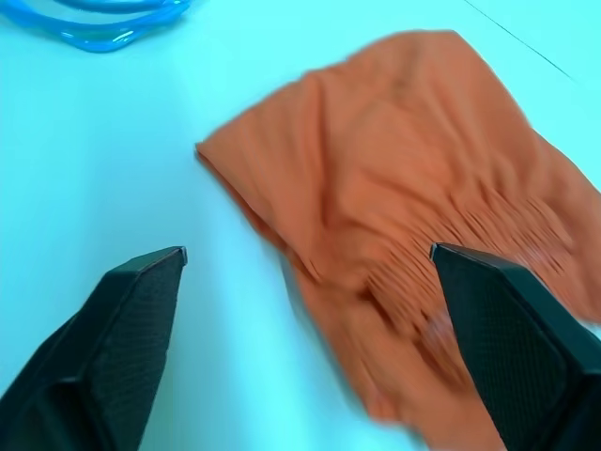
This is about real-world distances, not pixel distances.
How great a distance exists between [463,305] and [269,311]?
10.9cm

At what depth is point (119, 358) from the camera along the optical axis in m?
0.064

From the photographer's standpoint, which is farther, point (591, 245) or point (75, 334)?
point (591, 245)

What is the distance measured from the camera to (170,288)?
3.65 inches

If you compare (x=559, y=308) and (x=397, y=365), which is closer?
(x=559, y=308)

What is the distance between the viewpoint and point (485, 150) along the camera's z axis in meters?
0.209

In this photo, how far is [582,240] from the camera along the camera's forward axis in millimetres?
197

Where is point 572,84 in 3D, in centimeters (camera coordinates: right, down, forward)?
(21.5, -10.9, 28.2)

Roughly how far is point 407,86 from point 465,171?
62 millimetres

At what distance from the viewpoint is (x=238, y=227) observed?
0.197m

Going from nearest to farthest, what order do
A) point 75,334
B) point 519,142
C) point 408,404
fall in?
point 75,334
point 408,404
point 519,142

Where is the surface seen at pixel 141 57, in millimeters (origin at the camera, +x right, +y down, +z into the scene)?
(-97, -106, 232)

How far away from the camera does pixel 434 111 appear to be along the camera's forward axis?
0.689 ft

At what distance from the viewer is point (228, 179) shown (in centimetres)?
19.2

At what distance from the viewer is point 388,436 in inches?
6.17

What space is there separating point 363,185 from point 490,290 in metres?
0.115

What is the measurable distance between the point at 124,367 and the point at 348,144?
0.156 meters

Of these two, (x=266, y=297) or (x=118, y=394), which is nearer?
(x=118, y=394)

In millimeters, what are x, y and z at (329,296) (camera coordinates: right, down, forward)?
(16, 33, 171)

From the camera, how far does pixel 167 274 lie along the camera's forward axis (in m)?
0.091

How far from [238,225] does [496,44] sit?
26.1 centimetres

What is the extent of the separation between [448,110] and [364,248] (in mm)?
107

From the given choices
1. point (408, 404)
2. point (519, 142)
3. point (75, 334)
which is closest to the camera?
point (75, 334)
